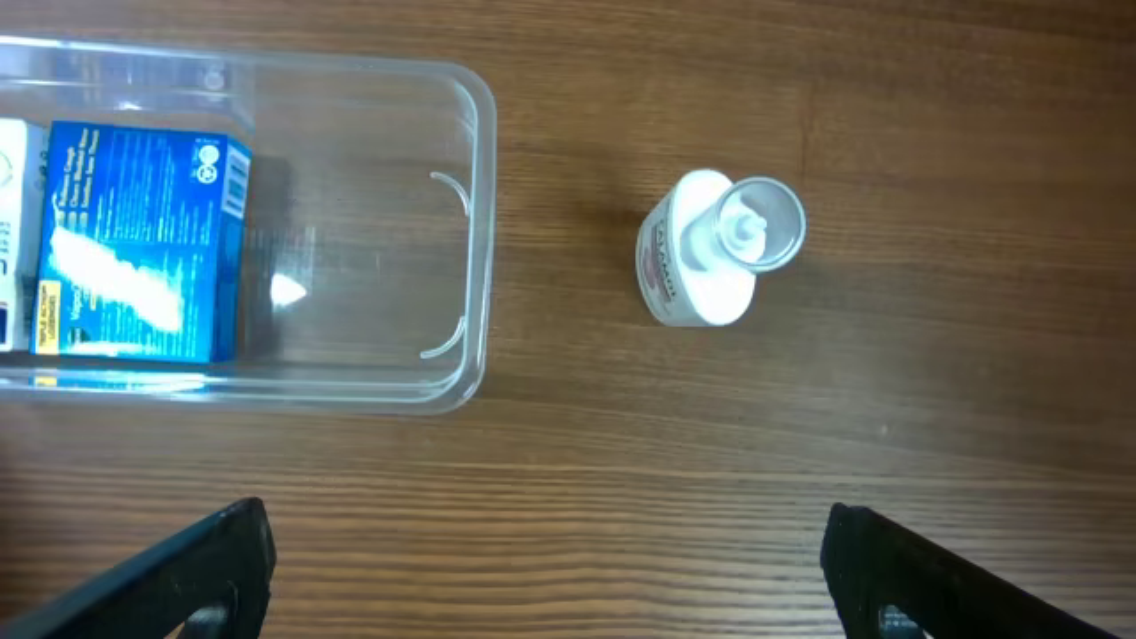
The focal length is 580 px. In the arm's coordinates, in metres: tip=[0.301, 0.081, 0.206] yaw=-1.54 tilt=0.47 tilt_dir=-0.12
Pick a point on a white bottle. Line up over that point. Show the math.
White bottle: pixel (723, 228)
Spot straight below the gripper: (533, 397)
Gap right in the image ≈ 0.057 m
Gap up in the image ≈ 0.067 m
Image right, in the arm's axes = (cos(yaw), sin(yaw)) = (cos(-1.54), sin(-1.54)) = (0.031, -1.000)
Image up, in the arm's axes = (-sin(yaw), cos(yaw)) = (1.000, 0.031)
Move = gap right × image right + gap up × image up = 0.057 × (0.031, -1.000) + 0.067 × (1.000, 0.031) = (0.069, -0.055) m
New position = tip + move = (0.301, 0.081) + (0.069, -0.055) = (0.370, 0.026) m
Length of the move = √(0.069² + (-0.055)²) = 0.088 m
Lined up before moving (within 0.02 m)? 0.088 ≥ 0.02, so no
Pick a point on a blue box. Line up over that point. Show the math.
Blue box: pixel (148, 185)
Spot straight below the gripper: (533, 397)
Gap right in the image ≈ -0.183 m
Gap up in the image ≈ 0.104 m
Image right, in the arm's axes = (cos(yaw), sin(yaw)) = (cos(-1.54), sin(-1.54)) = (0.031, -1.000)
Image up, in the arm's axes = (-sin(yaw), cos(yaw)) = (1.000, 0.031)
Move = gap right × image right + gap up × image up = -0.183 × (0.031, -1.000) + 0.104 × (1.000, 0.031) = (0.098, 0.186) m
New position = tip + move = (0.301, 0.081) + (0.098, 0.186) = (0.399, 0.267) m
Length of the move = √(0.098² + 0.186²) = 0.210 m
Lined up before moving (within 0.02 m)? 0.210 ≥ 0.02, so no
